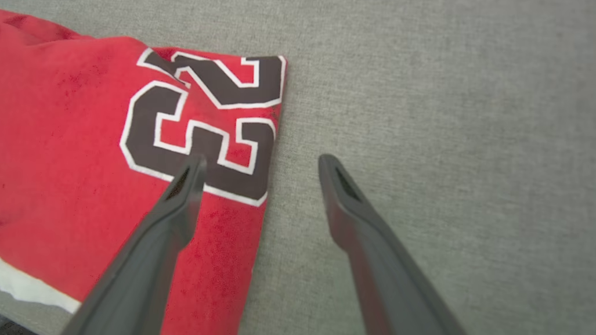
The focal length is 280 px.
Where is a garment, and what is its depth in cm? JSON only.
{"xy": [61, 118], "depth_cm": 14.5}
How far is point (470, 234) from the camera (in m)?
0.130
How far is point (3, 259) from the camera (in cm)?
14.8
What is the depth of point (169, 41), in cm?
18.6
